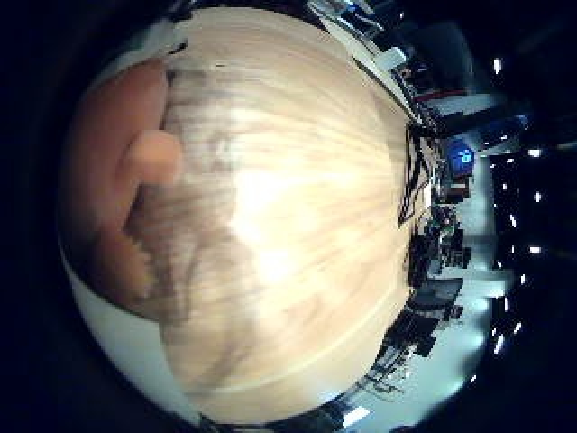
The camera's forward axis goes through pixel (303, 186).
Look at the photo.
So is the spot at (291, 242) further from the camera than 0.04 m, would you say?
Yes.
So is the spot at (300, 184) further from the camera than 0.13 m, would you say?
No.
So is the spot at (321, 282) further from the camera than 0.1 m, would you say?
No.
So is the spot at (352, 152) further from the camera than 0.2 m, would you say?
No.
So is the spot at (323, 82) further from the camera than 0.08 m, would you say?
Yes.
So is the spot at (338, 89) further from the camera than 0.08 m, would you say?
Yes.
